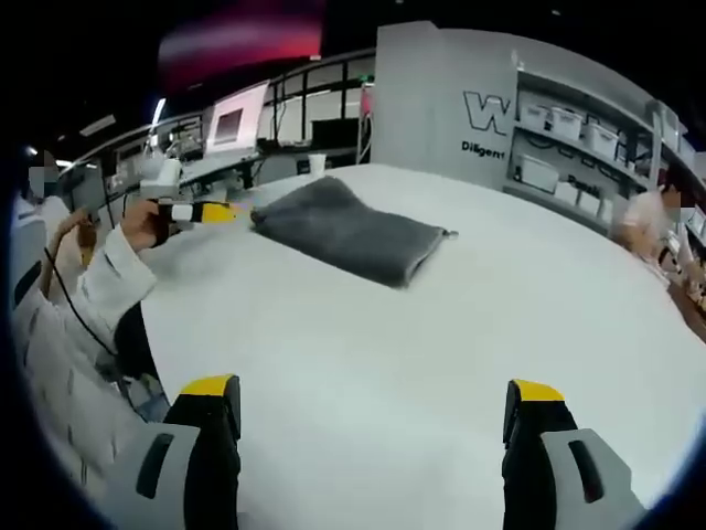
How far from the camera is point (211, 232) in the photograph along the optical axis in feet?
1.39

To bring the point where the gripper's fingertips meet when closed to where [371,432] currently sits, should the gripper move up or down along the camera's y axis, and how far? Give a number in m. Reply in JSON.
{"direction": "down", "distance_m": 0.059}

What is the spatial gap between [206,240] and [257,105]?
1.465ft

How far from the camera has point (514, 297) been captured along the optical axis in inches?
10.90

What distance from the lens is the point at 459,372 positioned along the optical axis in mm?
186

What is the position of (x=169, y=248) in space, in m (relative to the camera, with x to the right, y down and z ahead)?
(-0.415, -0.055, 0.362)

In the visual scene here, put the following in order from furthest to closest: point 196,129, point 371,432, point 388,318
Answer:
point 196,129
point 388,318
point 371,432

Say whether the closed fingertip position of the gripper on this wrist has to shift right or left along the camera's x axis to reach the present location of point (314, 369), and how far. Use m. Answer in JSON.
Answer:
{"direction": "left", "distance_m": 0.055}

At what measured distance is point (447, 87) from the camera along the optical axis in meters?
1.92

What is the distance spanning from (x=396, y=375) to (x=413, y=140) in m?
2.89

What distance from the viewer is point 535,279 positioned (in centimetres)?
31.4

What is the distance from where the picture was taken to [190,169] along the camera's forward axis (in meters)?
0.49

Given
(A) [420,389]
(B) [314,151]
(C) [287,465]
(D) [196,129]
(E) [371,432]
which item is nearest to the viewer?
(C) [287,465]

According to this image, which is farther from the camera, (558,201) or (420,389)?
(558,201)

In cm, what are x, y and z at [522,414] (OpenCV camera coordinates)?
(6.0, 5.3, 6.2)

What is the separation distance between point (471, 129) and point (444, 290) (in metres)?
2.66

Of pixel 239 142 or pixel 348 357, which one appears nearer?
pixel 348 357

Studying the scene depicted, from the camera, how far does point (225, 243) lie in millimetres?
378

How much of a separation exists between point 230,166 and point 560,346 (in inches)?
30.66

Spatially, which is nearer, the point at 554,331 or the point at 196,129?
the point at 554,331

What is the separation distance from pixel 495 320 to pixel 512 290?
0.270 ft

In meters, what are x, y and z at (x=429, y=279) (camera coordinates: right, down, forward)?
(0.085, 0.007, 0.304)

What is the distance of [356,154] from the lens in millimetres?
2713

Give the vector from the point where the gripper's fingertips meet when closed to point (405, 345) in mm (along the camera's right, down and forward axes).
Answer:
(26, 12, 86)

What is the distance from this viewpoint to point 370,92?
2260 millimetres

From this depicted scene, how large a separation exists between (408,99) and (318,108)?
2.14 meters

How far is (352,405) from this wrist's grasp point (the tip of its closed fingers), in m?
0.06
